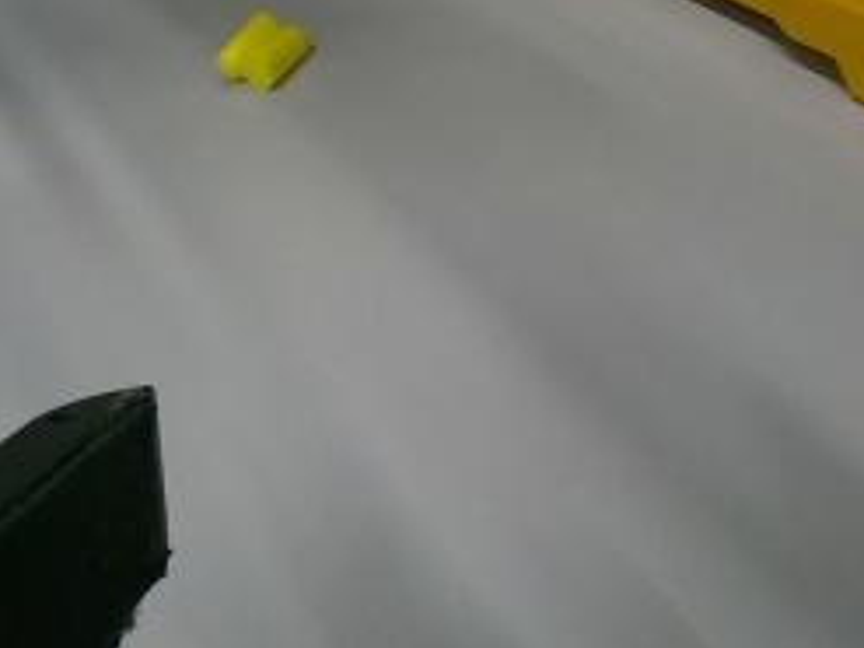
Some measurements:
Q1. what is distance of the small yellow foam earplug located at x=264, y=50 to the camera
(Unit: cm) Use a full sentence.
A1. Looking through the camera, the small yellow foam earplug located at x=264, y=50 is about 24.1 centimetres away.

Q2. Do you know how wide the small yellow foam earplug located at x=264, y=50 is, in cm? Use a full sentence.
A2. From the image, the width of the small yellow foam earplug located at x=264, y=50 is estimated at 2.5 centimetres.

